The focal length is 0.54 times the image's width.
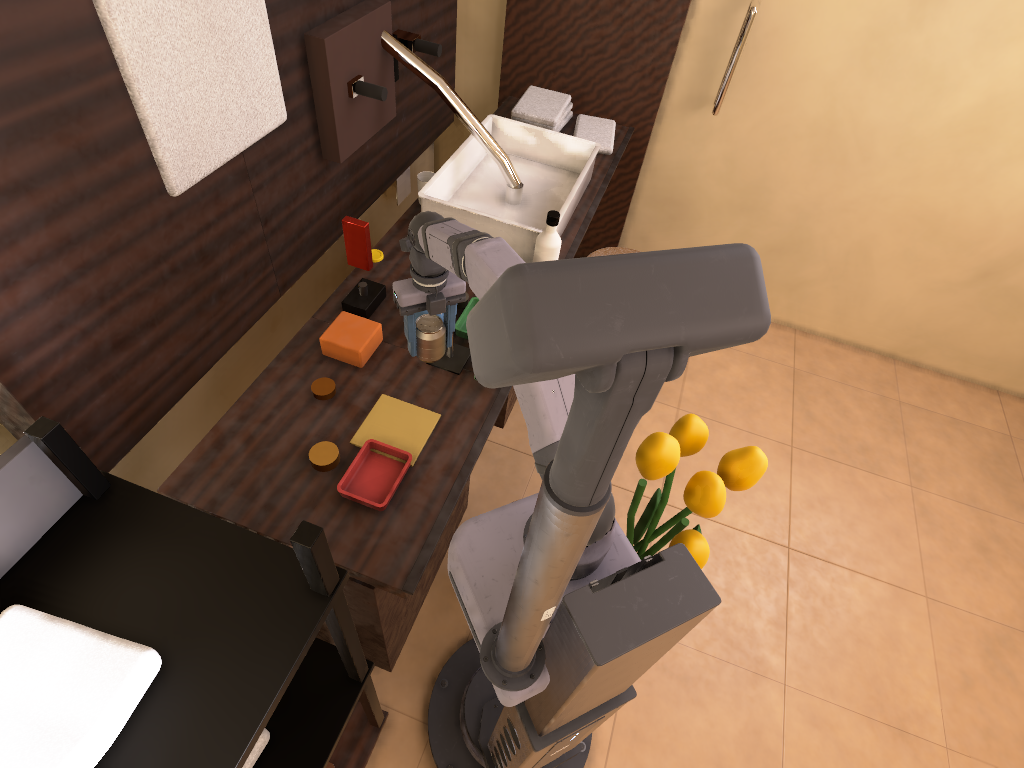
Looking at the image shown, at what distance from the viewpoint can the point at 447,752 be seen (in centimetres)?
158.5

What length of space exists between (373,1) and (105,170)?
0.961m

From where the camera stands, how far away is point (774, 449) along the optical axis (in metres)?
2.452

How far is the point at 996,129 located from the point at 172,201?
8.911ft

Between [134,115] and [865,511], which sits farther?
[865,511]

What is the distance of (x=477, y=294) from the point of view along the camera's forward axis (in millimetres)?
800

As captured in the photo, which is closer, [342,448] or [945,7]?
[342,448]

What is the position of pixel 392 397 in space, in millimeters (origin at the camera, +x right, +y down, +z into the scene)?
(-278, 31, 1328)

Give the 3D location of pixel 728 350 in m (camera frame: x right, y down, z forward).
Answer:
(1.068, -0.165, 2.822)

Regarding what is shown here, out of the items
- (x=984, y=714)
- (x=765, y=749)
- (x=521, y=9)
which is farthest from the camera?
(x=521, y=9)

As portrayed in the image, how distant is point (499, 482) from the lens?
7.237 ft

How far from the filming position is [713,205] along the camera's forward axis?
266.6 cm

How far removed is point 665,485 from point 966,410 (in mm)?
2131

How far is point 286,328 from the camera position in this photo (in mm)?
2179

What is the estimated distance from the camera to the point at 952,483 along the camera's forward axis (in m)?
2.436

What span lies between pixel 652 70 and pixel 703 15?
0.812 ft

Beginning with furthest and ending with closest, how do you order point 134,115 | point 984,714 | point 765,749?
point 984,714 > point 765,749 > point 134,115

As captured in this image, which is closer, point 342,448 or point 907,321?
point 342,448

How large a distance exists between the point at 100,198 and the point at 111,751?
910mm

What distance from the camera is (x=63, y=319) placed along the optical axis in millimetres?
1063

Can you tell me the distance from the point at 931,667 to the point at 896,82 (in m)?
2.073

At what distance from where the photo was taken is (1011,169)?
2178 mm

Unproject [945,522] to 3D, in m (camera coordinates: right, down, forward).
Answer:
(1.746, 0.558, 2.304)
